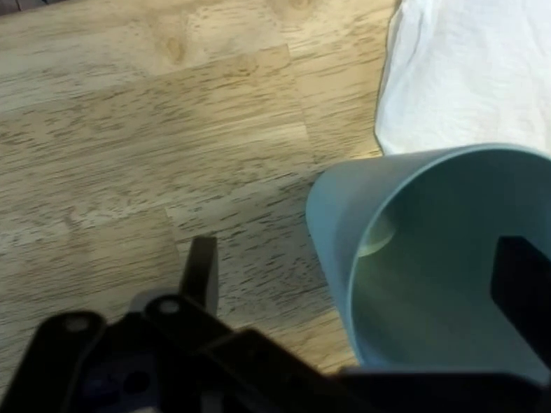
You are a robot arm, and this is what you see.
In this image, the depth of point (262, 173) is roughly 27.0 cm.
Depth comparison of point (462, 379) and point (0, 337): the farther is point (0, 337).
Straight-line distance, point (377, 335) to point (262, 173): 10.4 cm.
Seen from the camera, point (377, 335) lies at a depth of 20.9 cm.
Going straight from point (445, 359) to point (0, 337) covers 21.7 cm.
